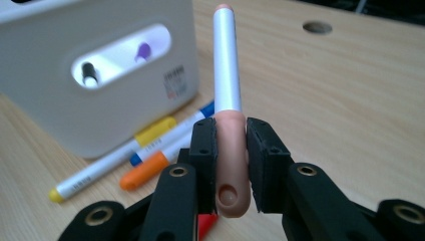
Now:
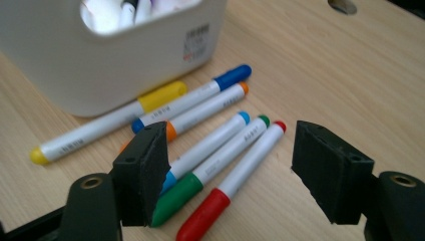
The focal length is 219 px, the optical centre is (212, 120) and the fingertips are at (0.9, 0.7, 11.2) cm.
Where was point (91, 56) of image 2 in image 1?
[86, 105]
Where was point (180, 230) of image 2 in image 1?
out of view
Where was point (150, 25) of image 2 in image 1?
[128, 76]
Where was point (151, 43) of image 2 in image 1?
[134, 89]
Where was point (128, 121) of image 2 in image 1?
[127, 156]
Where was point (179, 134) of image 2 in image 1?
[170, 161]
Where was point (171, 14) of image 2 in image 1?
[144, 64]
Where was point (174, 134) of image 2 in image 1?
[166, 161]
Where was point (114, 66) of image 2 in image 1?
[107, 111]
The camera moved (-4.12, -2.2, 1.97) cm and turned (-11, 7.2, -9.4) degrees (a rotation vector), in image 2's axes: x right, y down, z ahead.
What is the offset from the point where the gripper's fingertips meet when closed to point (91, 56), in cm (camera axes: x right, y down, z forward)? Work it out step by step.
Match in image 1: (86, 105)
Lens distortion: small
With the camera's turn undone = (86, 105) rotated by (11, -7.2, 9.4) degrees = (48, 32)
Parallax in x = 48 − 91 = -43 px
Pixels from centre = 48 − 212 = -164 px
Depth = (focal length × move right − pixels from centre × move ahead) ÷ parallax = (219 × (-4.12) − (-164) × 1.97) ÷ (-43) = (-902.28 − (-323.08)) ÷ (-43) = -579.2 ÷ (-43) = 13.5 cm
Right of the camera = (x − centre x) × depth ÷ focal length = (91 − 212) × 13.5 ÷ 219 = -7.5 cm
Down from the camera = (y − centre y) × depth ÷ focal length = (56 − 120) × 13.5 ÷ 219 = -3.9 cm
Offset = (right, down, depth) − fingertips = (-7.5, -3.9, 13.5) − (0.9, 0.7, 11.2) = (-8.4, -4.6, 2.3) cm
Between the fingers? no
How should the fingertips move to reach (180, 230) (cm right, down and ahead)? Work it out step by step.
Match in image 1: out of view, so can't triangulate
Depth by eye ≈ 15.2 cm
Right of the camera = (x − centre x) × depth ÷ focal length = (180 − 212) × 15.2 ÷ 219 = -2.2 cm
Down from the camera = (y − centre y) × depth ÷ focal length = (230 − 120) × 15.2 ÷ 219 = 7.6 cm
Offset = (right, down, depth) − fingertips = (-2.2, 7.6, 15.2) − (0.9, 0.7, 11.2) = (-3.1, 6.9, 4.0) cm
Between the fingers? no
